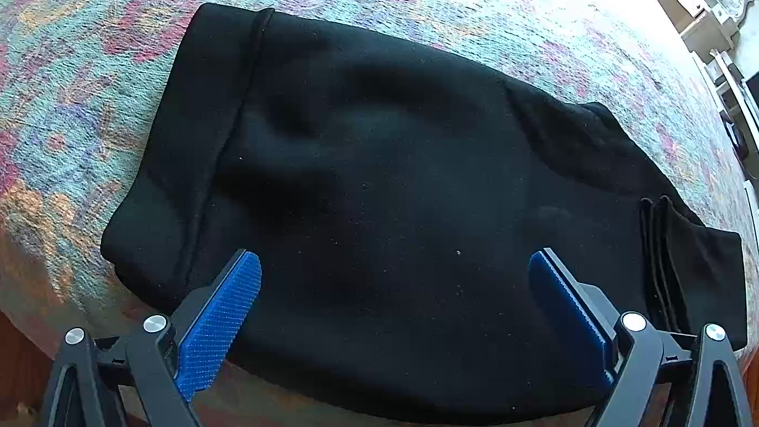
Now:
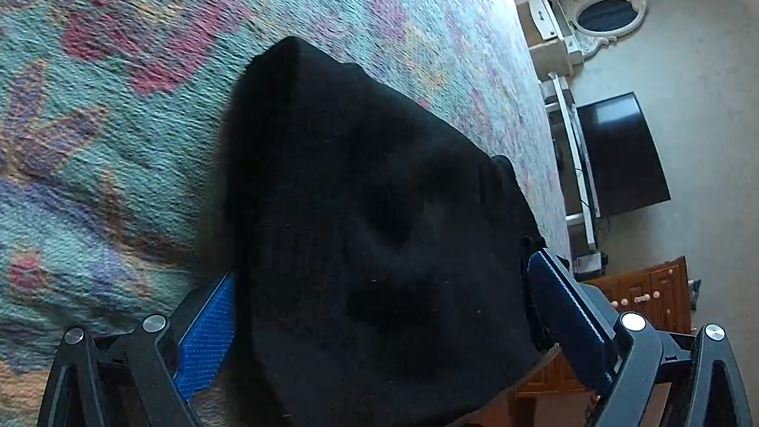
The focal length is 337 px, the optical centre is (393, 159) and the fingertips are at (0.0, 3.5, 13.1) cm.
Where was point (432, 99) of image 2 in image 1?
[456, 45]
